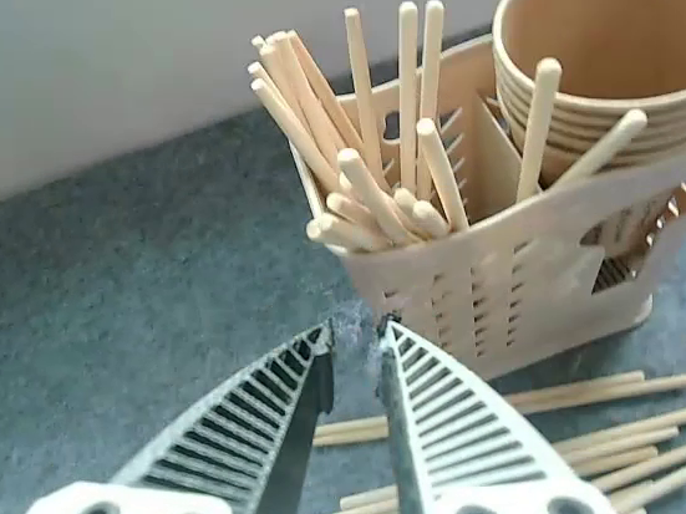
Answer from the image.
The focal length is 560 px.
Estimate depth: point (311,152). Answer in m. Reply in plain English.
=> From the lens, point (311,152) is about 0.18 m away.
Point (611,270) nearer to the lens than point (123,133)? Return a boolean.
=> True
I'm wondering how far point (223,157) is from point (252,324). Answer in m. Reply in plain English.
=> The estimated distance from point (223,157) to point (252,324) is 0.15 m.
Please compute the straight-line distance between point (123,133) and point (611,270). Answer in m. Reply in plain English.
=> The vector from point (123,133) to point (611,270) has a length of 0.37 m.
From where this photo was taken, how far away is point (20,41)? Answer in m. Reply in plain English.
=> The camera depth at point (20,41) is 0.37 m.
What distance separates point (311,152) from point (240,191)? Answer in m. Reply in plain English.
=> The vector from point (311,152) to point (240,191) has a length of 0.24 m.
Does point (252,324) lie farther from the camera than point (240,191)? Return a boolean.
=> False
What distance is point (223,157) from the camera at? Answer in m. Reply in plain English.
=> Point (223,157) has a depth from the camera of 0.43 m.
